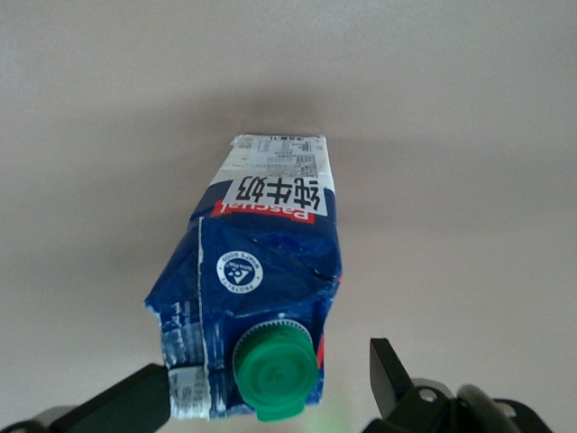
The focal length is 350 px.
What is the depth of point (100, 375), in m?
0.426
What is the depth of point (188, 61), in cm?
26.7
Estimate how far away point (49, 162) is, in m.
0.306
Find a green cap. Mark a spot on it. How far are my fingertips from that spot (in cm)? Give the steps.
Where the fingertips would meet: at (267, 345), depth: about 16.4 cm
Green cap: at (275, 358), depth: about 12.0 cm
Forward = object depth - fingertip depth = 12.0 - 16.4 = -4.4 cm
Right of the fingertips: about 0.6 cm
Down from the fingertips: about -1.1 cm
Distance = sqrt(forward^2 + right^2 + down^2) = sqrt((-4.4)^2 + 0.6^2 + (-1.1)^2) = 4.6 cm
